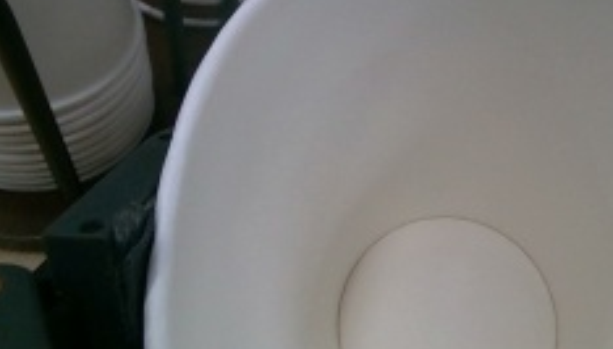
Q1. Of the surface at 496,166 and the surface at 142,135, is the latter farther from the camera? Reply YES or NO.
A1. YES

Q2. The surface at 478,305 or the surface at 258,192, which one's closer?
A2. the surface at 258,192

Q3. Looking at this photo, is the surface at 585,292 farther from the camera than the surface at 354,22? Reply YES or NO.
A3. YES

